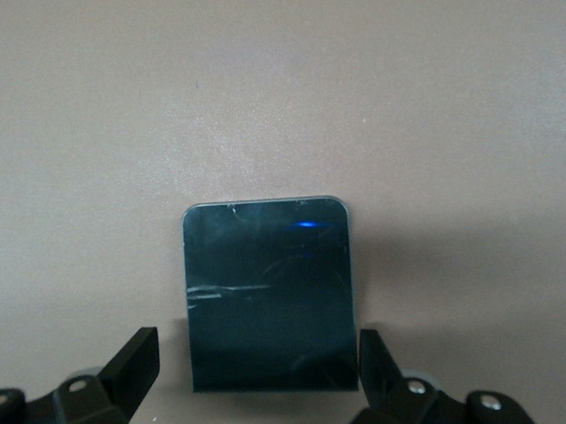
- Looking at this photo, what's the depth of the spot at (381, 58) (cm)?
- Roughly 15.7 centimeters.
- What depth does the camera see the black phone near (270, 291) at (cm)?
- Looks like 14.7 centimeters.
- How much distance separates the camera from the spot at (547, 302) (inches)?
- 5.9 inches from the camera.
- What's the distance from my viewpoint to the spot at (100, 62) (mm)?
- Roughly 169 millimeters from the viewpoint.
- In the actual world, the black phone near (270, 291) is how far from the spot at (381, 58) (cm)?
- Just about 11.7 centimeters.
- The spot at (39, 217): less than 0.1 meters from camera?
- No
